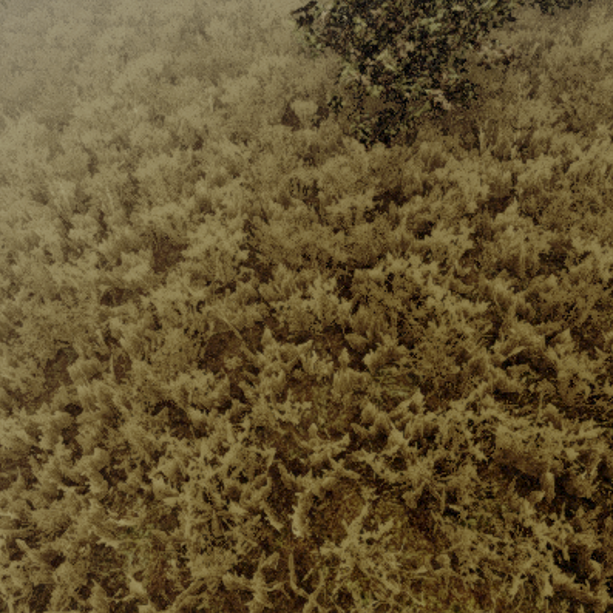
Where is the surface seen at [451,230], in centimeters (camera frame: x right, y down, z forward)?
(147, -79, 524)

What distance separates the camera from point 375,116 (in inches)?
240

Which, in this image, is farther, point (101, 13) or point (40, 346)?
point (101, 13)

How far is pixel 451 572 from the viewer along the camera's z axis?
357 cm

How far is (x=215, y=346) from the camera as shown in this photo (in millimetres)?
5038

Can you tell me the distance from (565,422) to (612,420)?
0.46 metres

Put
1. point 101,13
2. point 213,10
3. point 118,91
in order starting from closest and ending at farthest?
1. point 118,91
2. point 213,10
3. point 101,13

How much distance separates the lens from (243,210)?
5881 millimetres

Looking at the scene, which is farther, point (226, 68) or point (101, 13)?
point (101, 13)

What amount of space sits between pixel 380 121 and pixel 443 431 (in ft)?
12.2

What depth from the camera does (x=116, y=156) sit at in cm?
692

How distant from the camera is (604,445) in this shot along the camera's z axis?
11.8ft

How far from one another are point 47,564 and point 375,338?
335cm

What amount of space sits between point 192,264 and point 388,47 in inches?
122

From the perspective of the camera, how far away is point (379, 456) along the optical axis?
154 inches

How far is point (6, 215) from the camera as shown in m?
6.10

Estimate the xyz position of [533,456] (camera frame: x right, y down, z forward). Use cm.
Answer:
(167, 111, 384)

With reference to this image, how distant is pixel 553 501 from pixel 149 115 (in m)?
7.32

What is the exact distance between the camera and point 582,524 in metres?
3.46

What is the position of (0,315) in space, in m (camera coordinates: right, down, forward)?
(-3.31, 0.10, 5.07)

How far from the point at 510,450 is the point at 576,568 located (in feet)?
2.80

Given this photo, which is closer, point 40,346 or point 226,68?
point 40,346

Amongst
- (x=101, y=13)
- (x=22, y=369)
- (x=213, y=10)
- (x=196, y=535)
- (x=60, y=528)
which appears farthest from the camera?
(x=101, y=13)
